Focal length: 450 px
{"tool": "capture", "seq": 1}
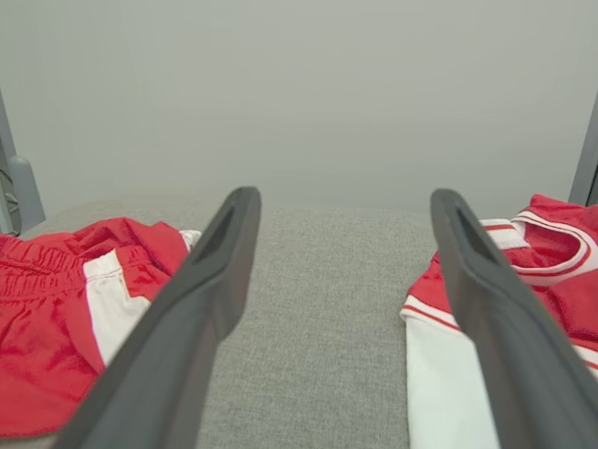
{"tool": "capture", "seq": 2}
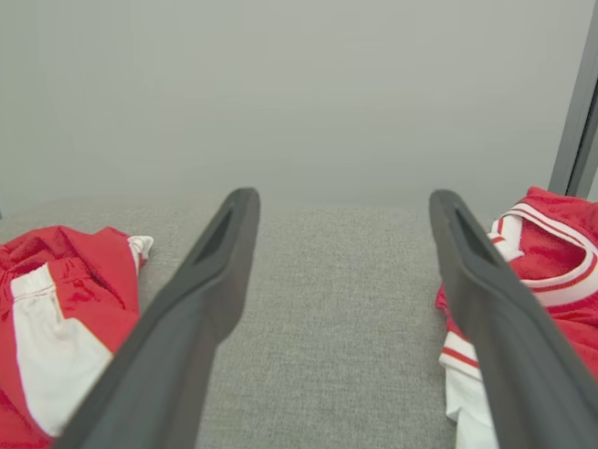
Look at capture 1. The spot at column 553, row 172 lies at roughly 63.8cm from the camera.
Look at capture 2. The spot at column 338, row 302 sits 29.0cm from the camera.
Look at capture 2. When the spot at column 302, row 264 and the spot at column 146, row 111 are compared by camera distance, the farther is the spot at column 146, row 111.
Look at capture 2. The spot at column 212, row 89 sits 66.6cm from the camera.
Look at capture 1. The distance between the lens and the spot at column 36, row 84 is 78.2cm.
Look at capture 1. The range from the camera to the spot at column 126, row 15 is 68.2cm.
